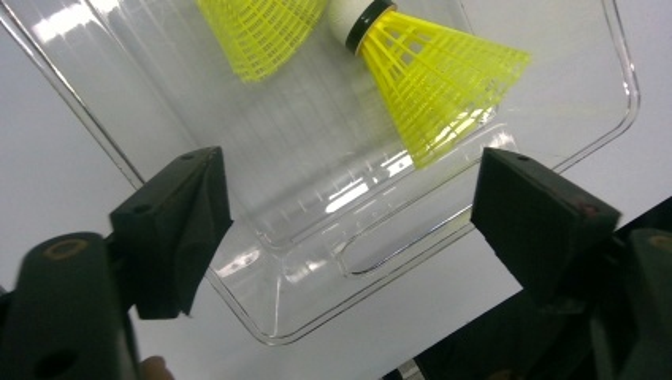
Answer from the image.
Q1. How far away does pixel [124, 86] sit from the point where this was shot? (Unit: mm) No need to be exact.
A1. approximately 157 millimetres

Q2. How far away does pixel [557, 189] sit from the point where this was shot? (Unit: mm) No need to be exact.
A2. approximately 81 millimetres

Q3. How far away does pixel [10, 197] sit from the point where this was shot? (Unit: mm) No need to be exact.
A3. approximately 160 millimetres

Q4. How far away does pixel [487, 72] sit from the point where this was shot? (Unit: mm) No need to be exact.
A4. approximately 136 millimetres

